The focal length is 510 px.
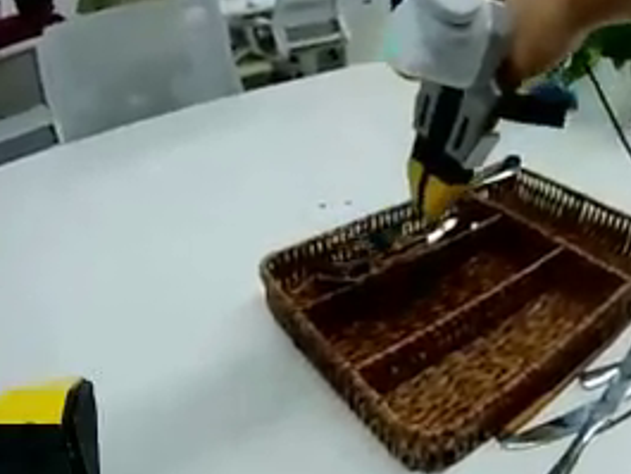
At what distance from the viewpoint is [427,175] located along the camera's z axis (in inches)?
15.27

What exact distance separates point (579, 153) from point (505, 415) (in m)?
0.538

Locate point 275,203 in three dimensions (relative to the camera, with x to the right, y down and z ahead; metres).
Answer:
(-0.054, -0.044, 0.675)

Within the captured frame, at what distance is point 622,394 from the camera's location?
343 mm

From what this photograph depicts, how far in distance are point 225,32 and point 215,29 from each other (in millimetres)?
25

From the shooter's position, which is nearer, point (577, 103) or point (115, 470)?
point (115, 470)

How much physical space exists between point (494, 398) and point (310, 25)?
2.726m

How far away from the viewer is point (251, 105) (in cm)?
104.9

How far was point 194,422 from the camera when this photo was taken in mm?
380

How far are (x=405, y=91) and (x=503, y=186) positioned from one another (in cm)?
51.1

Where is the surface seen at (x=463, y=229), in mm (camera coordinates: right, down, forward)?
(157, -6, 522)

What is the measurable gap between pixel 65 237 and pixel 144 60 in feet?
1.937

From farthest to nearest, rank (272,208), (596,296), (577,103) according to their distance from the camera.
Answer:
(577,103) → (272,208) → (596,296)

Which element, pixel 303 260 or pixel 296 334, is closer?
pixel 296 334

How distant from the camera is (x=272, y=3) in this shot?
105.21 inches

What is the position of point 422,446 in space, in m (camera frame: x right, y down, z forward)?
(0.068, 0.141, 0.309)

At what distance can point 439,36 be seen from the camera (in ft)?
0.923

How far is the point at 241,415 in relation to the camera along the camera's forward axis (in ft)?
1.260

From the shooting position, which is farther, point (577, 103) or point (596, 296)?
point (577, 103)

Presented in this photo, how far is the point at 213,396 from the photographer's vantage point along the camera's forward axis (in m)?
0.402

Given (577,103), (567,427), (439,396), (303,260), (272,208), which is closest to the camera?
(567,427)

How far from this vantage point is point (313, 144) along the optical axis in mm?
838

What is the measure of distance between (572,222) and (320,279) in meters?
0.299
